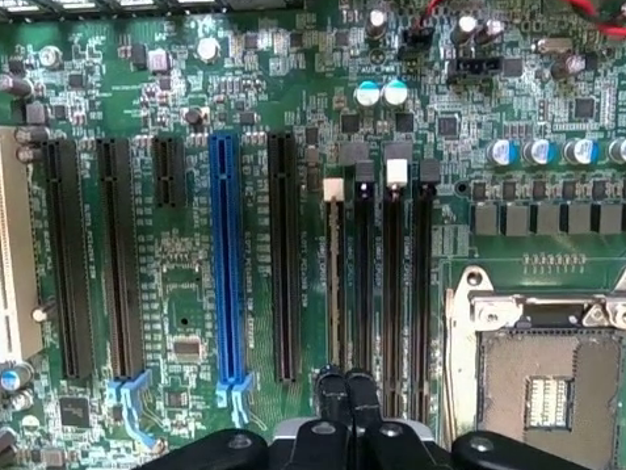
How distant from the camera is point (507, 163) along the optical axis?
0.173 meters

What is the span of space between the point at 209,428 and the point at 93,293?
69 mm

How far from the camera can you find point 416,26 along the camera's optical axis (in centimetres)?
15.7

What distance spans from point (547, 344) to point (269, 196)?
4.45 inches

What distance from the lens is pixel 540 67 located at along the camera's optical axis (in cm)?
17.7

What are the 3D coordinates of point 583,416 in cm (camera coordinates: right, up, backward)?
(9.9, -6.7, -19.1)

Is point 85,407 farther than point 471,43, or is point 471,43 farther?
point 85,407

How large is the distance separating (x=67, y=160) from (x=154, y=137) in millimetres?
35

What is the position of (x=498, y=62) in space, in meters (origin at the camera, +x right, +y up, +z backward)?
(0.060, 0.056, -0.168)

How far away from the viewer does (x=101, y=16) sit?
7.13 inches

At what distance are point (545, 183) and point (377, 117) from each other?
63 mm

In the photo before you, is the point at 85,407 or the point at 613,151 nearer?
the point at 613,151

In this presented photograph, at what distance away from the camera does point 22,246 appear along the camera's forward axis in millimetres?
186

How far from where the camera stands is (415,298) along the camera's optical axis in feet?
0.613

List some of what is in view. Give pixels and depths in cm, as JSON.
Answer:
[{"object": "metal processor socket", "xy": [555, 372], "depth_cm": 18.9}]

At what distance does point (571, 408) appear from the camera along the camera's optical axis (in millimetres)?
191

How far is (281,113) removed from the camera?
18.3cm
